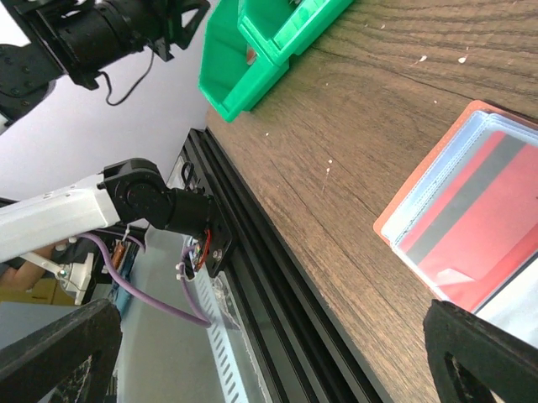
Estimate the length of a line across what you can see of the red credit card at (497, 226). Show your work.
True size: about 5.4 cm
Endpoints: (449, 185), (531, 255)
Size in the image = sqrt((531 - 449)^2 + (255 - 185)^2) = 108 px
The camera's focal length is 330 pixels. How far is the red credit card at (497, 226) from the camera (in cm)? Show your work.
Depth = focal length * true size / size in the image = 330 * 5.4 / 108 = 16.5 cm
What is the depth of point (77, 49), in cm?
33.4
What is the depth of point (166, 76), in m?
0.660
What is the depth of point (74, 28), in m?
0.330
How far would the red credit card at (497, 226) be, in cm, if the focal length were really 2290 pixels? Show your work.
Depth = focal length * true size / size in the image = 2290 * 5.4 / 108 = 114.5 cm
